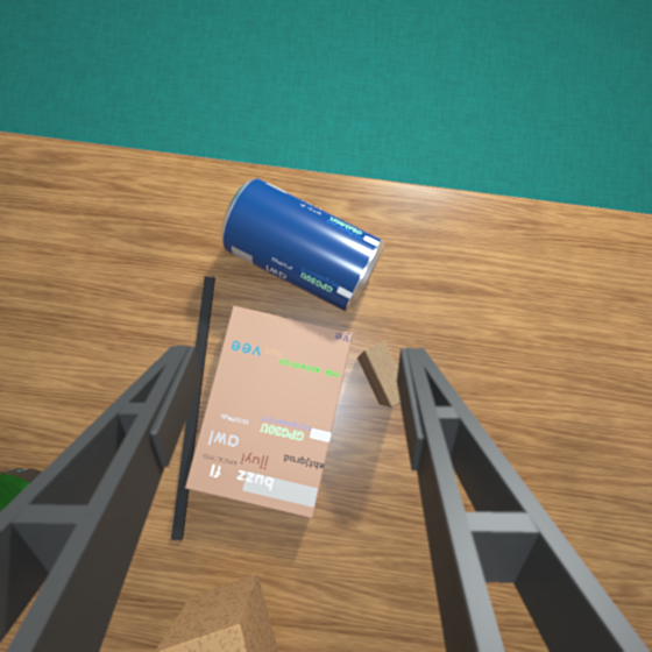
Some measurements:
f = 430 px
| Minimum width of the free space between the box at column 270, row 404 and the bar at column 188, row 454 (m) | 0.004m |
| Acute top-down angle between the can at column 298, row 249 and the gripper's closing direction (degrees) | 27 deg |
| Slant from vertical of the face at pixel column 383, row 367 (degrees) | 90 deg |
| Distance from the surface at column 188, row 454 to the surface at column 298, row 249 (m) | 0.195m |
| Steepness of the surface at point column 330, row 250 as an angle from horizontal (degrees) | 6 deg |
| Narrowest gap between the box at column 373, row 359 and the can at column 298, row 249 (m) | 0.036m |
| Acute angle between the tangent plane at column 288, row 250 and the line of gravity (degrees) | 59 deg |
